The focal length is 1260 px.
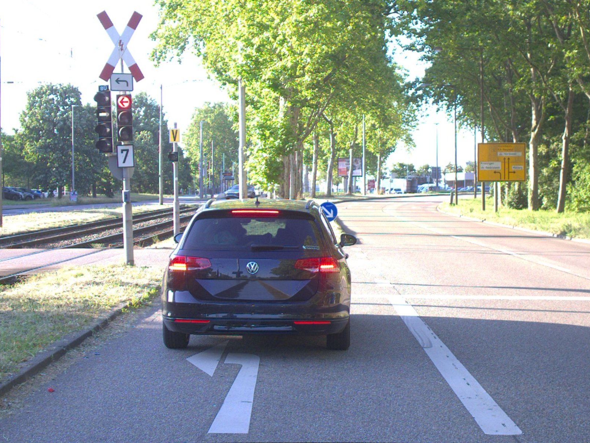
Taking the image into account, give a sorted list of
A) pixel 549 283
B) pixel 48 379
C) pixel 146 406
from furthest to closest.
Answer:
pixel 549 283 → pixel 48 379 → pixel 146 406

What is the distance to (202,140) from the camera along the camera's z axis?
34575mm

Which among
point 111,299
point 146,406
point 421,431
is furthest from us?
point 111,299

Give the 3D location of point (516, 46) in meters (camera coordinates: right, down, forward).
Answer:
(12.72, -9.98, 72.43)

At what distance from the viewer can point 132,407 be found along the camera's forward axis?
29.8 ft

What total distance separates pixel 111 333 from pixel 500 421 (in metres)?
5.89

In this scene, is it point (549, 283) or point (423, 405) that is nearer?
point (423, 405)

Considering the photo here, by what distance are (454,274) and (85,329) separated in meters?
11.5

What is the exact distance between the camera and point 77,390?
32.0 ft

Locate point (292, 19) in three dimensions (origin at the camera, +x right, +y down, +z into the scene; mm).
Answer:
(-77, -6519, 41162)

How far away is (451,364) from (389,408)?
2.37 m

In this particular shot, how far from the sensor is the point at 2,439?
791 centimetres

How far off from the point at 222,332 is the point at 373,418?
283 centimetres

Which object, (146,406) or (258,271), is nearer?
(146,406)

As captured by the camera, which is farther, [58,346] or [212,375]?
[58,346]

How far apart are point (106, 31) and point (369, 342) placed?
10.9 metres

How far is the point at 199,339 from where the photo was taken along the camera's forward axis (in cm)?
1138

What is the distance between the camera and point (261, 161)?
4751 cm

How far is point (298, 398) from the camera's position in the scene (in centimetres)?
946

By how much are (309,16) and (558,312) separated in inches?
1009

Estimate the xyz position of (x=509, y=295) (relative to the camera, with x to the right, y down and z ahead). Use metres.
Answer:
(3.21, 1.10, 18.90)

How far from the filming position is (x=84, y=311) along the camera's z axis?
14.6 meters

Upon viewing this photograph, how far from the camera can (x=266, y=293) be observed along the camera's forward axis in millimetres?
11329
